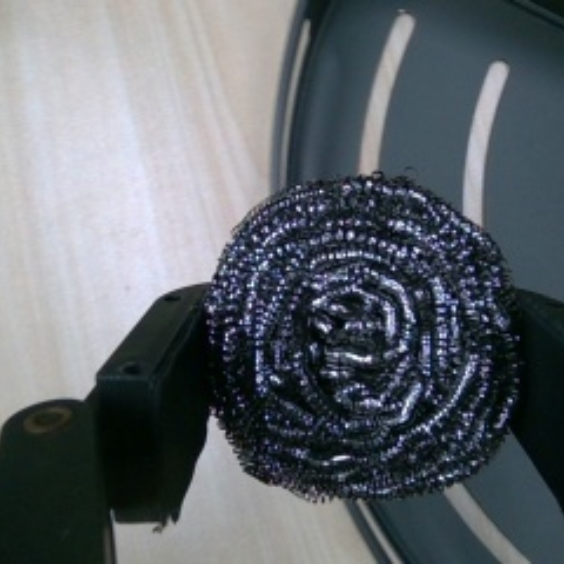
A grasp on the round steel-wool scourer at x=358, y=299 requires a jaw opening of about 0.05 meters.
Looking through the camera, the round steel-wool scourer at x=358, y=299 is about 0.08 meters away.
